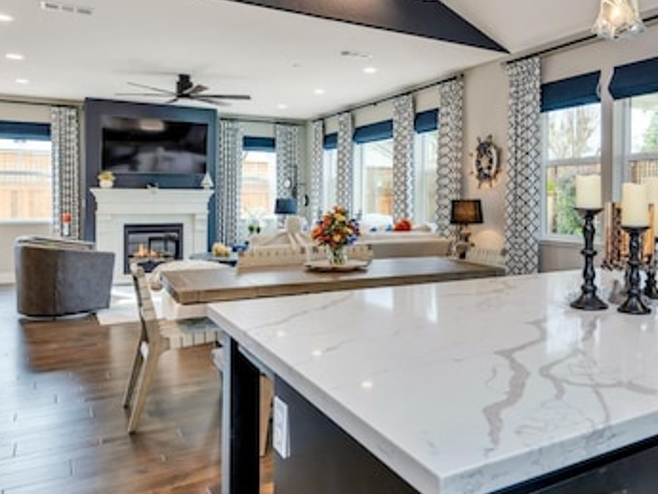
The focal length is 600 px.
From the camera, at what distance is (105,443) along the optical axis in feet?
10.5

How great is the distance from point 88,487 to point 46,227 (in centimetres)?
738

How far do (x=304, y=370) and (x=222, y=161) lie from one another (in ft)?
30.9

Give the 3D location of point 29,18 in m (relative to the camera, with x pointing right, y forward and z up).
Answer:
(-2.38, 5.26, 1.88)

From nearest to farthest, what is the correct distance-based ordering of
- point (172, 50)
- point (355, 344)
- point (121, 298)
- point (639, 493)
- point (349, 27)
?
1. point (639, 493)
2. point (355, 344)
3. point (349, 27)
4. point (172, 50)
5. point (121, 298)

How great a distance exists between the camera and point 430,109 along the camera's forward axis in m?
7.28

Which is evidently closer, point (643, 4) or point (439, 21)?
point (643, 4)

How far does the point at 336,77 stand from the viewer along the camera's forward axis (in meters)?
7.15

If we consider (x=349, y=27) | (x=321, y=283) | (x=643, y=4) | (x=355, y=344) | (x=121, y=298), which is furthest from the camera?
(x=121, y=298)

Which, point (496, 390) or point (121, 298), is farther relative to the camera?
point (121, 298)

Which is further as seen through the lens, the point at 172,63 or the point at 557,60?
the point at 172,63

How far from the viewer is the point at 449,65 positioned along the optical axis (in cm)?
635

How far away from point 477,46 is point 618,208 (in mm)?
4269

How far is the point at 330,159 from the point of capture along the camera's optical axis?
10.4m

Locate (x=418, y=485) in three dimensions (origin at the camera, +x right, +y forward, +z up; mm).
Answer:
(114, 737, -291)

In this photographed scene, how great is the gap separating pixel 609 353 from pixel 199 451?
2352 mm

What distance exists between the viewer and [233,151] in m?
10.3

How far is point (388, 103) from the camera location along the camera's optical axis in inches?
327

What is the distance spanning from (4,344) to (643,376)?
5.35 meters

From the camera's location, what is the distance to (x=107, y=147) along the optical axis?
9.18 m

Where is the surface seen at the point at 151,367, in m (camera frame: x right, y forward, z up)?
(-0.86, 3.23, -0.59)

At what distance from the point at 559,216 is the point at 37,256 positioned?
4960mm

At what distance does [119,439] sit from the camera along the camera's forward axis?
323cm
